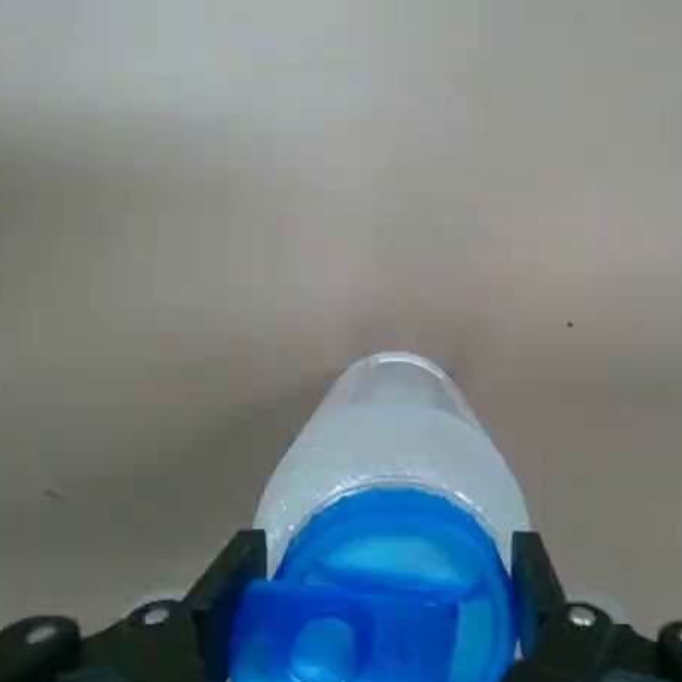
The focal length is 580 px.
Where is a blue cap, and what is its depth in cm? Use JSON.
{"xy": [384, 612], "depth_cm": 12.1}
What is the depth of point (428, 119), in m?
0.374
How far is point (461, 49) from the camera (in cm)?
36.7
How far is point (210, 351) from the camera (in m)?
0.399
